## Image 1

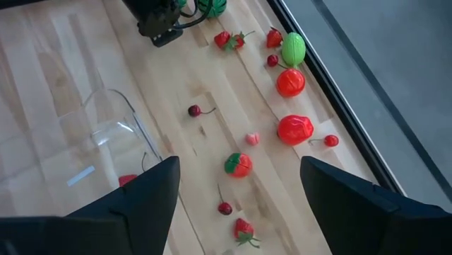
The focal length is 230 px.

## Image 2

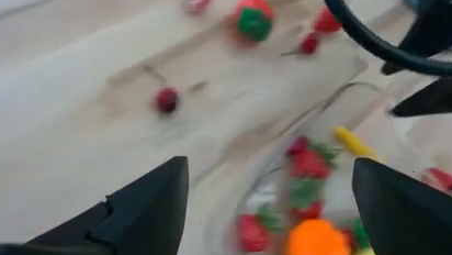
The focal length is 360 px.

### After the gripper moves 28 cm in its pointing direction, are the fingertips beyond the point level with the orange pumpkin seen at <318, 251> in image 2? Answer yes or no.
yes

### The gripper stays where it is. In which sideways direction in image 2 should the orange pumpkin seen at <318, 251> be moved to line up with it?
left

